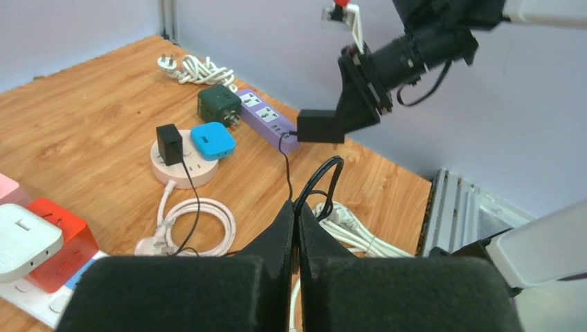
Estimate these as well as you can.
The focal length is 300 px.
Operator: Suppose you stand behind the camera facing the same way. Which shoulder, left or right, is the black adapter plug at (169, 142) closer to?
Robot: left
Operator: Between the black adapter plug and the orange socket strip at (54, 272), which would max() with key set to pixel x return, the black adapter plug or the orange socket strip at (54, 272)?
Robot: the black adapter plug
Operator: If you crop this photo from the bottom edge upward, is the black adapter plug the last of the two to be cut away, compared with the orange socket strip at (54, 272)?
Robot: yes
Operator: Would the purple power strip at (270, 124) need a longer hook than the orange socket strip at (54, 272) to pull it in to the camera?
Robot: yes
Operator: If the robot turned its wrist camera as little as possible so that the orange socket strip at (54, 272) ended up dead centre, would it turn left or right?
Robot: left
